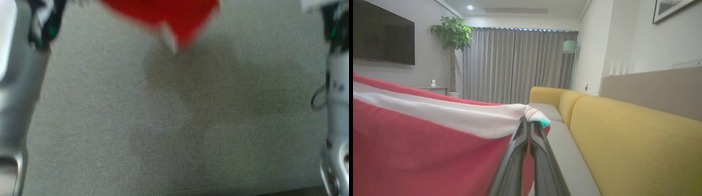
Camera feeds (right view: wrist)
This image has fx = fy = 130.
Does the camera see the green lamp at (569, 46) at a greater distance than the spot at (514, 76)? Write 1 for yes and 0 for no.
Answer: 0
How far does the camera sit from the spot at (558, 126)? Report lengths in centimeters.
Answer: About 129.0 cm.
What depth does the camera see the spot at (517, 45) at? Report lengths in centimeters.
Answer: About 352.2 cm.
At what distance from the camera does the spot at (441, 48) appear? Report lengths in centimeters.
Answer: About 295.0 cm.
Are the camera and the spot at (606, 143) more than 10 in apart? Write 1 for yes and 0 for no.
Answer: 1
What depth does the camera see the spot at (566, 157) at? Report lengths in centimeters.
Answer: About 74.2 cm.
